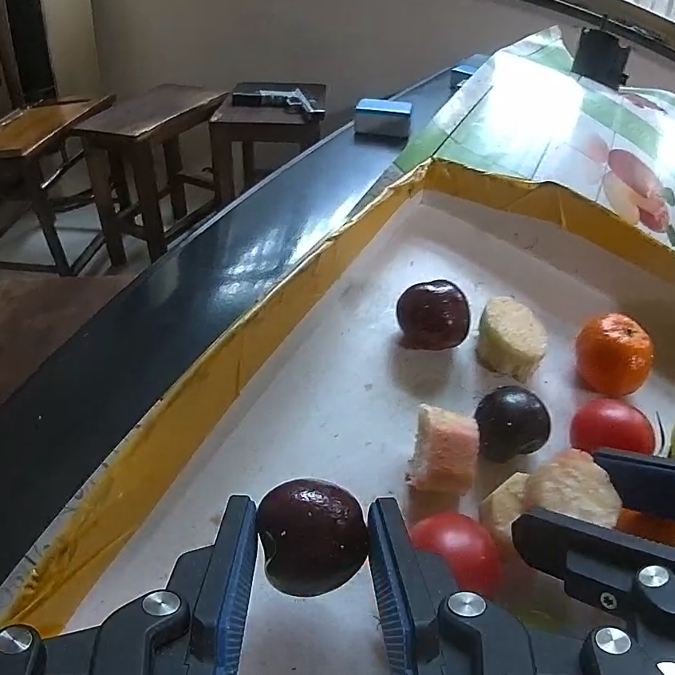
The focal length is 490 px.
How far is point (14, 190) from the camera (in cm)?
127.8
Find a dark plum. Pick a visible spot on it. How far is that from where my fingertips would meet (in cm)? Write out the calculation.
Where the fingertips would meet: pixel (308, 525), depth ~ 13.1 cm
Dark plum: pixel (314, 548), depth ~ 11.0 cm
Forward = object depth - fingertip depth = 11.0 - 13.1 = -2.1 cm
Right of the fingertips ~ 0.1 cm
Down from the fingertips ~ 0.0 cm
Distance = sqrt(forward**2 + right**2 + down**2) = sqrt((-2.1)**2 + 0.1**2 + 0.0**2) = 2.1 cm
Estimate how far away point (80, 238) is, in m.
1.460
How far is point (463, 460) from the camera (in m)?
0.145
